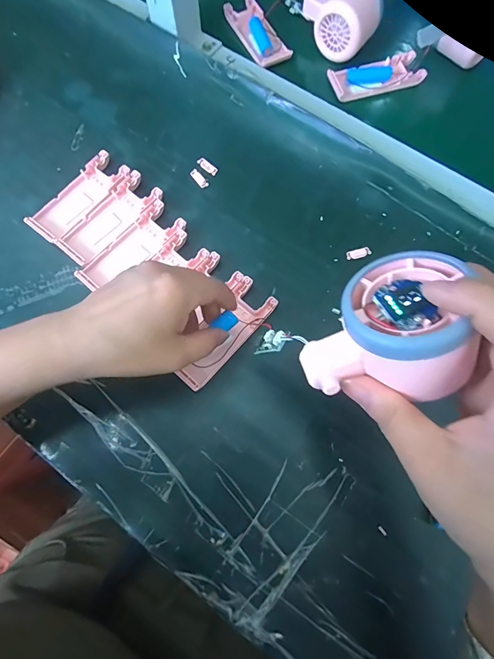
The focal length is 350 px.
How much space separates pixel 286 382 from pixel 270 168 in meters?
0.220

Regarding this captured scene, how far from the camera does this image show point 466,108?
1.926 feet

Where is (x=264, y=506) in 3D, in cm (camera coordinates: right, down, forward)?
(1.4, 13.7, 26.9)

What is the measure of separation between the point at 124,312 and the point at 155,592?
0.803 ft

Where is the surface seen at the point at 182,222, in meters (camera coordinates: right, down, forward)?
(-0.061, -0.101, 0.329)

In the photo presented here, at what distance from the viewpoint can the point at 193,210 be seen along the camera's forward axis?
1.126ft

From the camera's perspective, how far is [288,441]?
28.4 centimetres

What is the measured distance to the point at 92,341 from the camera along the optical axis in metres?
0.199

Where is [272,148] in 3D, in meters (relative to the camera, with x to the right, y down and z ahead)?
(0.026, -0.187, 0.360)

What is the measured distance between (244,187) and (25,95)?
0.906 feet

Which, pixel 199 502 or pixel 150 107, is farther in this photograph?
pixel 150 107

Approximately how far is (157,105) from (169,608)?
1.593 ft

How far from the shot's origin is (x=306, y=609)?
251mm

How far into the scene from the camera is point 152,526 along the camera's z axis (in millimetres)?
265

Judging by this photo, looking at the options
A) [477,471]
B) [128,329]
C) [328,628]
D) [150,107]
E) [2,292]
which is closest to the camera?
[477,471]

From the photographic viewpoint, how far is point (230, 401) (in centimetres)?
29.4

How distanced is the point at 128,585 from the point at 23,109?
1.597 ft

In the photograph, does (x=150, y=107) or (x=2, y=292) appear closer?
(x=2, y=292)

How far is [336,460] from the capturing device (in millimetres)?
280

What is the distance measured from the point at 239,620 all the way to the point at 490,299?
0.266 metres

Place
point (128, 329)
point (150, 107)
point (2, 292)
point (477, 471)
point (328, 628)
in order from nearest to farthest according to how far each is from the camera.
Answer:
1. point (477, 471)
2. point (128, 329)
3. point (328, 628)
4. point (2, 292)
5. point (150, 107)

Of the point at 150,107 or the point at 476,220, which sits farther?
the point at 150,107

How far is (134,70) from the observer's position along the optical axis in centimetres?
39.3
